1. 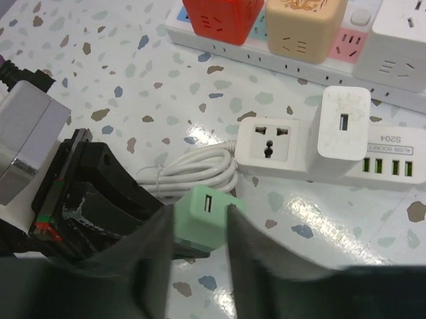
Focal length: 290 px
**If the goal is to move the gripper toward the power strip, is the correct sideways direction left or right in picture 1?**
right

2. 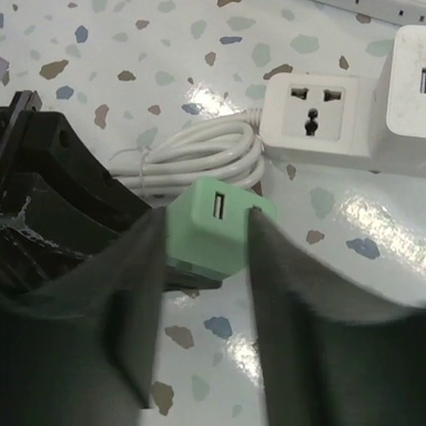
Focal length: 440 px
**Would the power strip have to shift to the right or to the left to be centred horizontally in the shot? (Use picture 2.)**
left

